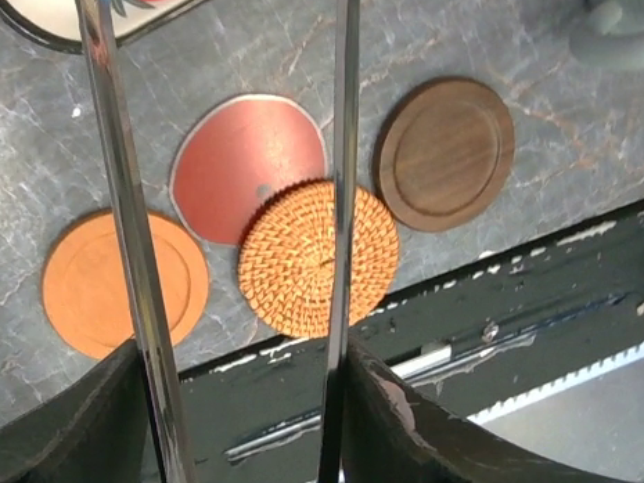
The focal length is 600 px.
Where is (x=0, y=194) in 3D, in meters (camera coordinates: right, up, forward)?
(-0.158, 0.024, 0.279)

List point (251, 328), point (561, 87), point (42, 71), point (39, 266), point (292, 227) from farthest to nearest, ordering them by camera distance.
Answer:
1. point (561, 87)
2. point (251, 328)
3. point (292, 227)
4. point (39, 266)
5. point (42, 71)

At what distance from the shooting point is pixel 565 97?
385mm

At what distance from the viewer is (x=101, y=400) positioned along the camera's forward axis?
9.4 centimetres

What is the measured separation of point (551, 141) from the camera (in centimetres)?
39.3

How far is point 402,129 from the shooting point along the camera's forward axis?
34.3cm

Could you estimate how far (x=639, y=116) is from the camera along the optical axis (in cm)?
41.2

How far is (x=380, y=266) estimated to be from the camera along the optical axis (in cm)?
36.8

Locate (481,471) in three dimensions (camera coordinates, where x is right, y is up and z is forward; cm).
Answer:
(1.8, -2.6, 6.9)

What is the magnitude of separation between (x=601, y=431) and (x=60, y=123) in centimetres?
47.6

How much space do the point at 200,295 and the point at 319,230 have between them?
0.252ft

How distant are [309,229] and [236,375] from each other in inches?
4.09

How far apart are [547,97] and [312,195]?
0.159 meters

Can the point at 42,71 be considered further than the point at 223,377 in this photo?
No

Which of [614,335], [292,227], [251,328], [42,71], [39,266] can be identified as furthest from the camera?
[614,335]

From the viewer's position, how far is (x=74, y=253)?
11.63 inches

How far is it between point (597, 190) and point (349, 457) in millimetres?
355

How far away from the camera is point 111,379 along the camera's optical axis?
10.4 centimetres

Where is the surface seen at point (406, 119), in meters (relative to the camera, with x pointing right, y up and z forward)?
(0.045, 0.067, 0.342)

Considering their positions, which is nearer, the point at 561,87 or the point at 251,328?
the point at 251,328

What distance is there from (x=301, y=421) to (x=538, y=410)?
0.644 ft

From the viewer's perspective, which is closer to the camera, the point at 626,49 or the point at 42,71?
the point at 42,71

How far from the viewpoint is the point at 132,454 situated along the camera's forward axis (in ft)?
0.376
